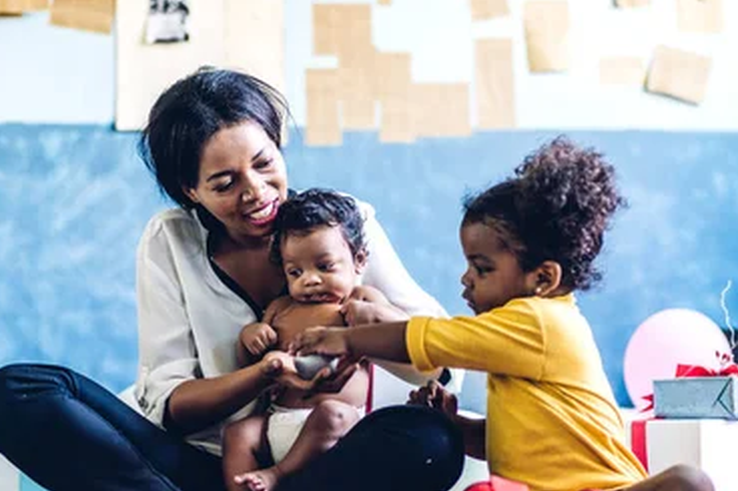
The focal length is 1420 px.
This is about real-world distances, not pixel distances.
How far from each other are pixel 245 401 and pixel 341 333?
210 mm

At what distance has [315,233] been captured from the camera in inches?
72.2

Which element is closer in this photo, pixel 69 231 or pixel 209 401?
pixel 209 401

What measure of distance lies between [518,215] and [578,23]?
4.70ft

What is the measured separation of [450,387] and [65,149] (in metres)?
1.34

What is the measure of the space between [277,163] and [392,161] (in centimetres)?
108

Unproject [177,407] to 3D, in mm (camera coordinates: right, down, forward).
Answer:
(-248, 210, 1844)

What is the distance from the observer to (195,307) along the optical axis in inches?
76.1

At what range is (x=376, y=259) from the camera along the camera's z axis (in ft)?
6.43

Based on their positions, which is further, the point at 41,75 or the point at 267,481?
the point at 41,75

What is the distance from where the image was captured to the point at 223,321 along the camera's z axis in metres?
1.93

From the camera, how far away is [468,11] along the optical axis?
301 cm

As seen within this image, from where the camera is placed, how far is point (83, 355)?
2934 millimetres

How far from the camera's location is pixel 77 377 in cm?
180

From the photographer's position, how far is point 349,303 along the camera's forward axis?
180 cm

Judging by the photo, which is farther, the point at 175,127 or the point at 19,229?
the point at 19,229

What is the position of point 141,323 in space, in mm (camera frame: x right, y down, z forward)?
(-316, 108, 1972)

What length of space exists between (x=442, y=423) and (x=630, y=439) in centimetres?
49

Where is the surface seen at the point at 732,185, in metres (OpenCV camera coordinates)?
(0.78, -0.13, 3.05)

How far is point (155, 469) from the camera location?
5.90ft

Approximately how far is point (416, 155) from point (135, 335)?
0.70 meters
